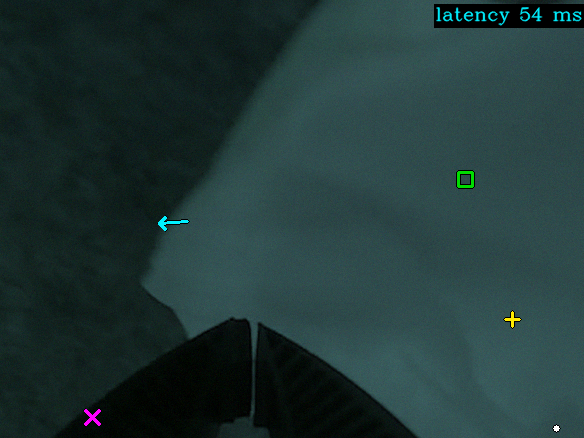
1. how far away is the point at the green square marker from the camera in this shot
15.5 cm
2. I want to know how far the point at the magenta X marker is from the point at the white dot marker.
12.9 cm
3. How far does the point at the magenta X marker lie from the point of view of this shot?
9.8 cm
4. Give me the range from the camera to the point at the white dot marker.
17.4 cm
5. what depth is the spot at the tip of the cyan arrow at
17.0 cm
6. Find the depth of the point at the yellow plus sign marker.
16.5 cm
